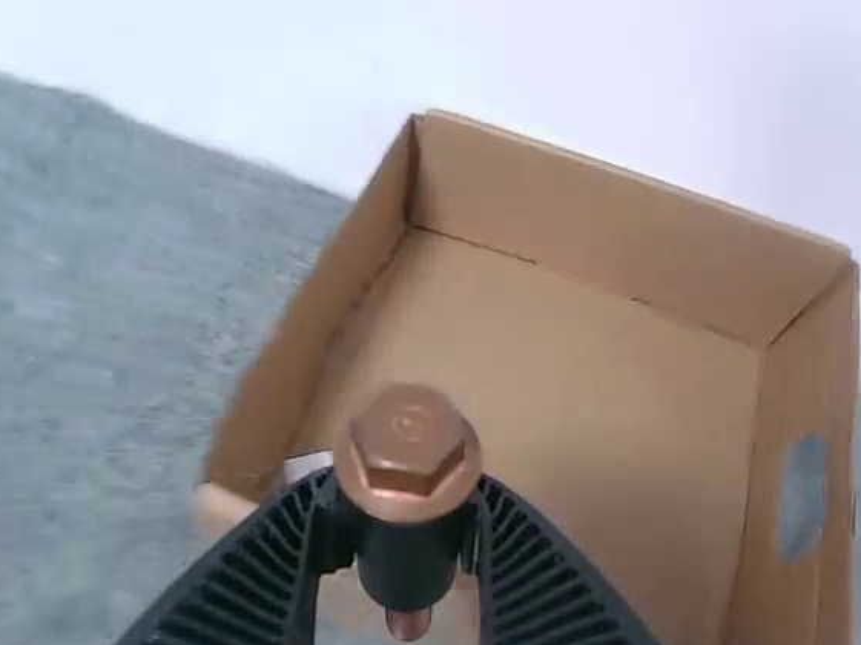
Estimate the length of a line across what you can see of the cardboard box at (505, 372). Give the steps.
Physical size ≈ 20.3 cm
Edge pixels: (295, 295), (850, 499)
Apparent size = √((850 − 295)² + (499 − 295)²) = 591 px
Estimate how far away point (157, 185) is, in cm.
35.1
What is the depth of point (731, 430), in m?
0.312
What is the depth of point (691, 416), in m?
0.314
